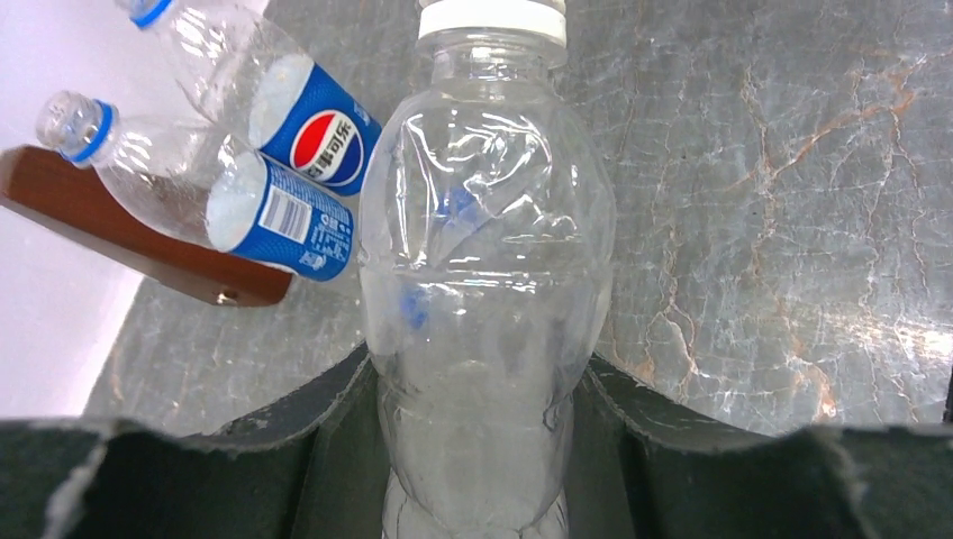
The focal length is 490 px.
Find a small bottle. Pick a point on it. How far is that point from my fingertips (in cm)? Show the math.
Where the fingertips would meet: pixel (477, 331), depth ≈ 14.9 cm
Small bottle: pixel (216, 197), depth ≈ 25.6 cm
Ahead = object depth − fingertip depth = 25.6 − 14.9 = 10.7 cm
Right of the fingertips ≈ -14.0 cm
Down from the fingertips ≈ -5.8 cm
Total distance = √(ahead² + right² + down²) = √(10.7² + (-14.0)² + (-5.8)²) = 18.6 cm
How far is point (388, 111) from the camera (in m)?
0.457
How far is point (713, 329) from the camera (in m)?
0.281
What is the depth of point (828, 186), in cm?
27.5
